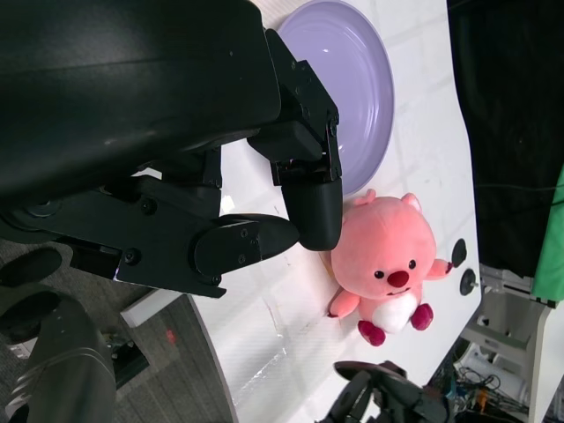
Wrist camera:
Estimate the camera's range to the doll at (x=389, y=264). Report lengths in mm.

374 millimetres

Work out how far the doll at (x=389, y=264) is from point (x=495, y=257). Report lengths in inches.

33.9 inches

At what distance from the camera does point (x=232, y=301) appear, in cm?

35.7 centimetres

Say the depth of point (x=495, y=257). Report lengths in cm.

105.3 centimetres

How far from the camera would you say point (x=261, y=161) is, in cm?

35.0 centimetres

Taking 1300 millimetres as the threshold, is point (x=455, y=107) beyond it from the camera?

Nope

